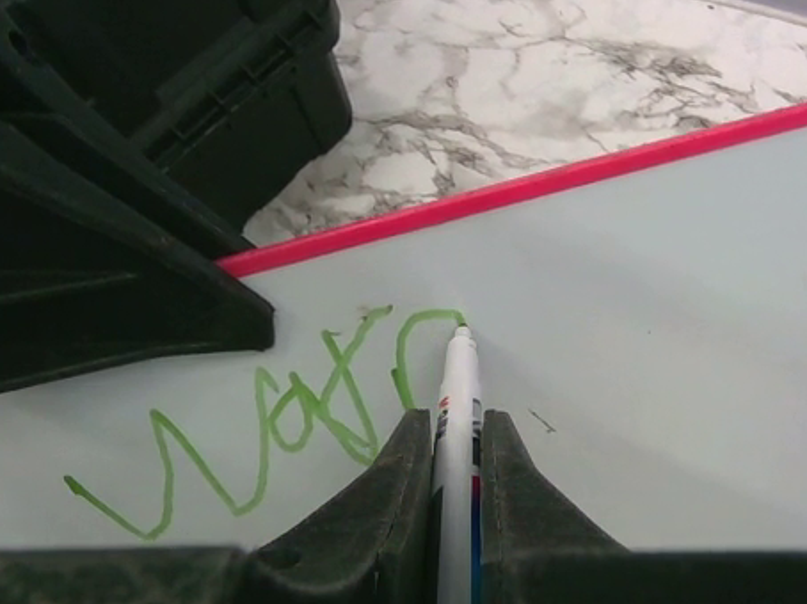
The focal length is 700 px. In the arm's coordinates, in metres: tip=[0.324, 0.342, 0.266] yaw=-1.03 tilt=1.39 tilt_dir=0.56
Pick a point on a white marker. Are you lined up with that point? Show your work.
White marker: pixel (455, 373)
Where the gripper would land if lowered straight down: (463, 430)
Error right in the picture ~ -0.003 m
Error up in the picture ~ 0.017 m
Picture right, in the arm's axes = (cos(yaw), sin(yaw)) = (cos(-1.03), sin(-1.03)) = (0.515, -0.857)
Picture up, in the arm's axes = (-sin(yaw), cos(yaw)) = (0.857, 0.515)
Move = error right * picture right + error up * picture up = -0.003 * (0.515, -0.857) + 0.017 * (0.857, 0.515) = (0.013, 0.011) m
Target = tip + move = (0.324, 0.342) + (0.013, 0.011) = (0.337, 0.353) m
Distance to move = sqrt(0.013**2 + 0.011**2) = 0.017 m
Lined up (within 0.02 m)? 0.017 < 0.02, so yes
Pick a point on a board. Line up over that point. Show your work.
Board: pixel (772, 299)
Where the gripper would land if lowered straight down: (463, 430)
Error right in the picture ~ 0.082 m
Error up in the picture ~ 0.049 m
Picture right, in the arm's axes = (cos(yaw), sin(yaw)) = (cos(-1.03), sin(-1.03)) = (0.515, -0.857)
Picture up, in the arm's axes = (-sin(yaw), cos(yaw)) = (0.857, 0.515)
Move = error right * picture right + error up * picture up = 0.082 * (0.515, -0.857) + 0.049 * (0.857, 0.515) = (0.084, -0.045) m
Target = tip + move = (0.324, 0.342) + (0.084, -0.045) = (0.408, 0.297) m
Distance to move = sqrt(0.084**2 + (-0.045)**2) = 0.095 m
Lined up to begin with (within 0.02 m)? 0.095 >= 0.02, so no
